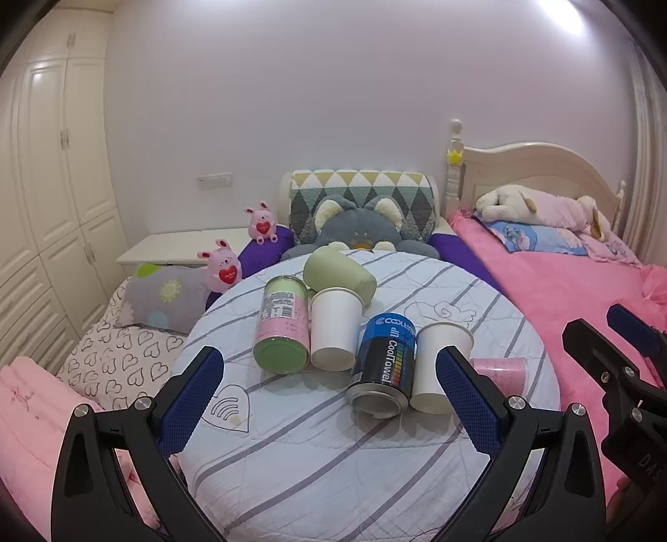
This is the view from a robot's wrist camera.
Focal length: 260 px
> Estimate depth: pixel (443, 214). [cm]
approx. 119 centimetres
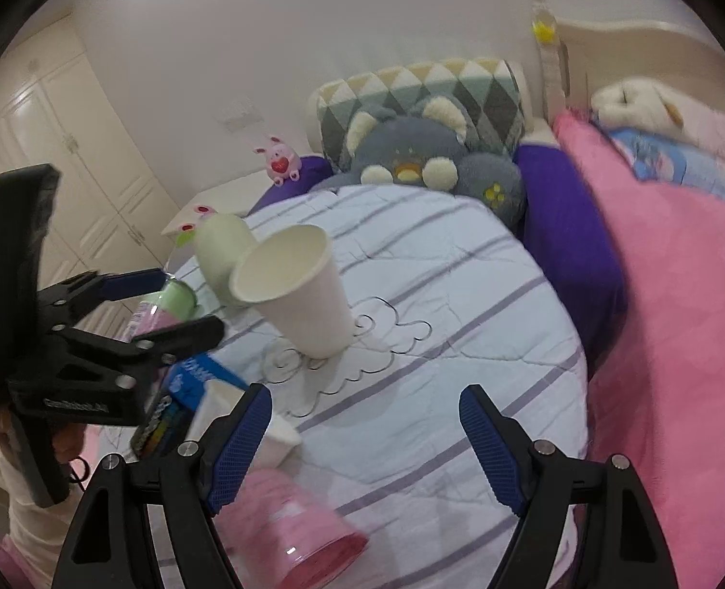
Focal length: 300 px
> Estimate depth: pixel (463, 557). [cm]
approx. 10 centimetres
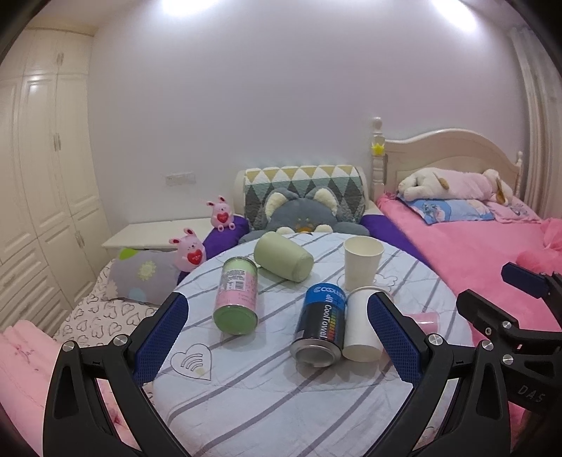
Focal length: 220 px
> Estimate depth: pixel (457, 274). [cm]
approx. 52 centimetres
